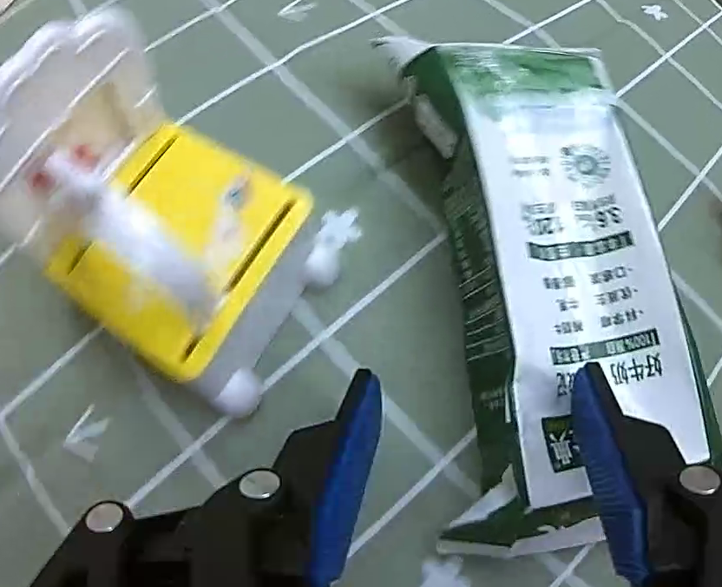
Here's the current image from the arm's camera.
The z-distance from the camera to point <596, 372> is 11 cm.
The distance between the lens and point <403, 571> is 13 cm.
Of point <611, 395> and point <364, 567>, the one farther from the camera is point <364, 567>.
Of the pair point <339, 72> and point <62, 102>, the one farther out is point <339, 72>.
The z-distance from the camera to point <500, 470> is 12 cm.
